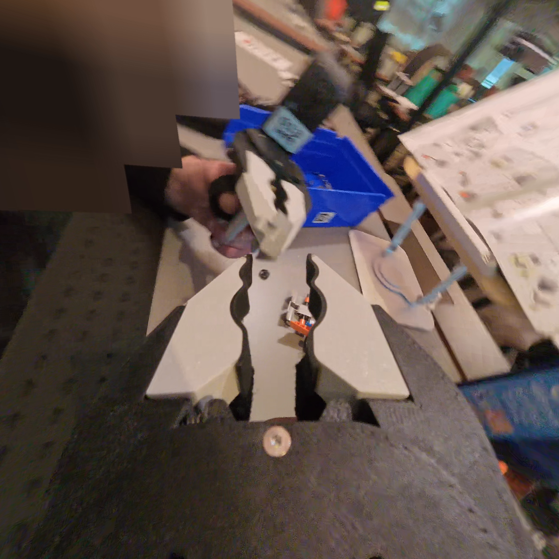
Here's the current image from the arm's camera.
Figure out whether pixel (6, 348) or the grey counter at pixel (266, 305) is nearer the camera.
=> Pixel (6, 348).
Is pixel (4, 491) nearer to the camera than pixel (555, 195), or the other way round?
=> Pixel (4, 491).
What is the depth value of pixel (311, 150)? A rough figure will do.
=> 553 millimeters.
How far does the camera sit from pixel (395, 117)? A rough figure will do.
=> 2339 millimeters.
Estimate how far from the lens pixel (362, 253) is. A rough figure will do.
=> 499 millimeters.
